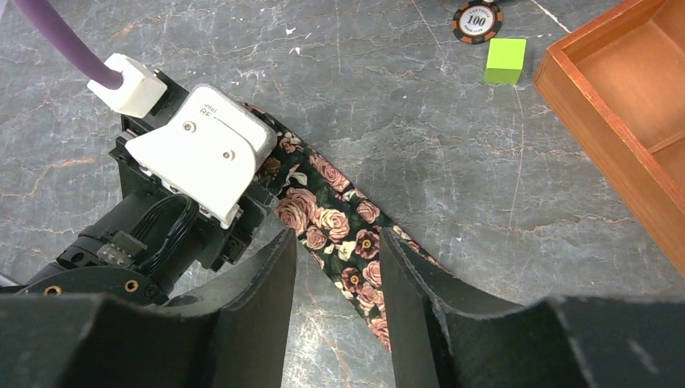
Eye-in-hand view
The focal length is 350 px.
Q: Which is nearer to the fingertips of the gripper, the wooden compartment tray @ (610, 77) or the green block?
A: Should be the green block.
Q: What forward distance along the gripper's axis separates the fingertips from the poker chip? I need it in centimeters.
A: 21.8 cm or so.
Q: Looking at the image, is the poker chip situated on the gripper's left or right?
A: The poker chip? right.
